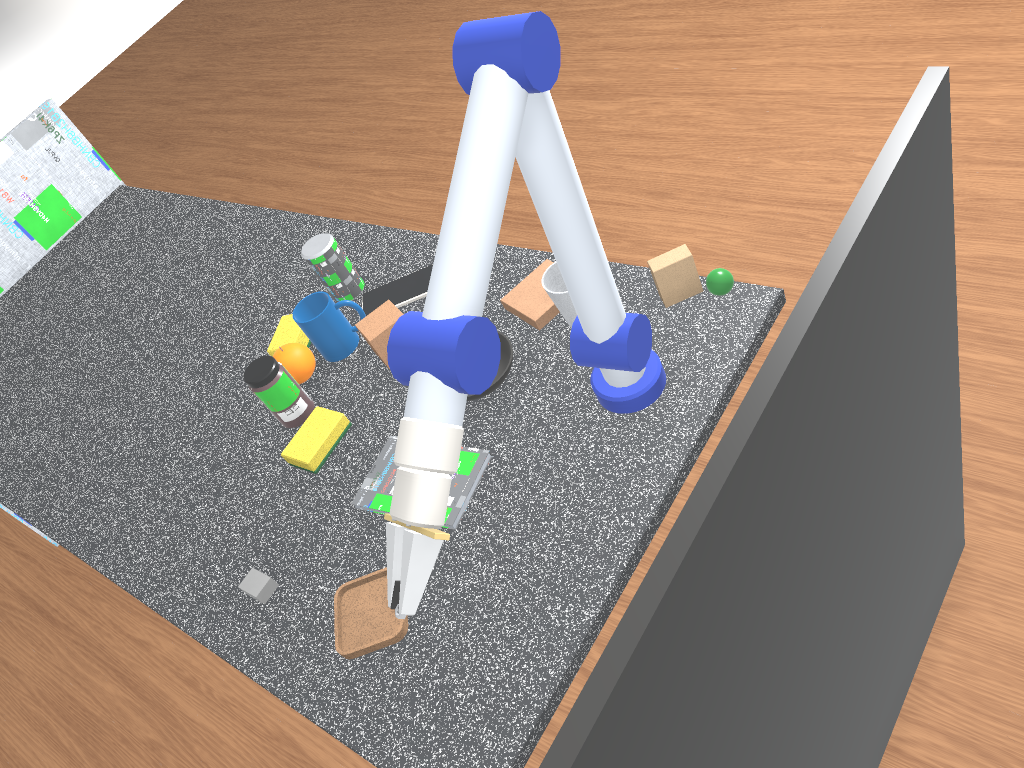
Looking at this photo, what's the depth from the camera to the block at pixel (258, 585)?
Somewhere near 1.25 meters.

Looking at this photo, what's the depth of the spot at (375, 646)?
Somewhere near 1.12 meters.

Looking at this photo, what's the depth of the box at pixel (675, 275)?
Somewhere near 1.29 meters.

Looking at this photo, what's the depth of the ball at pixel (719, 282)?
Somewhere near 1.27 meters.

